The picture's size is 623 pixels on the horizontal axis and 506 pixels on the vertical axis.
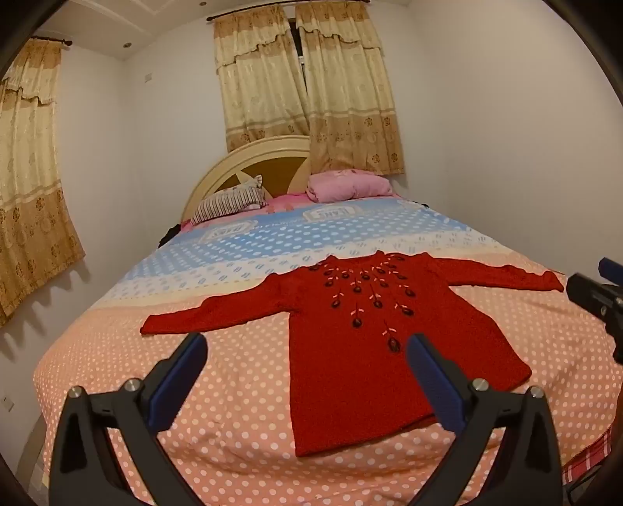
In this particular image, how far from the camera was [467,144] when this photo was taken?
4.688 feet

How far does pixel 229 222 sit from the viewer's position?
4.802ft

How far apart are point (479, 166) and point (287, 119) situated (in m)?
1.62

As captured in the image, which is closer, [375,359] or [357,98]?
[375,359]

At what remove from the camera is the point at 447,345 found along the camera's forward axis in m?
0.31

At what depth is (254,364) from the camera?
1.202 ft

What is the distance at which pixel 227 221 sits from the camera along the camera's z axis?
1.51 metres

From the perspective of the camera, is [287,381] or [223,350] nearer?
[287,381]

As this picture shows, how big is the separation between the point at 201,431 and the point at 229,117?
6.979 feet

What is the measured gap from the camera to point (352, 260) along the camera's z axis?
667mm

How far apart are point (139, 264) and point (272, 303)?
0.94 meters

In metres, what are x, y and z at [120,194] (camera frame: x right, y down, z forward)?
(-1.727, -0.662, 1.657)

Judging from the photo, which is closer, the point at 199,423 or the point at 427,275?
the point at 199,423

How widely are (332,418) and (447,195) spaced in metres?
2.36

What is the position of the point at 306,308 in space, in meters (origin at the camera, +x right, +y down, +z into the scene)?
(0.003, 0.087, 0.478)

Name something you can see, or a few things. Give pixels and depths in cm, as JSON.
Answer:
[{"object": "red sweater", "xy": [351, 350], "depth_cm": 35.3}, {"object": "bed", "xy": [241, 448], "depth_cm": 23.2}]

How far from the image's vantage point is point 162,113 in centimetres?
162.4

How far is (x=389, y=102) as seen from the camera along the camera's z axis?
1.63 m
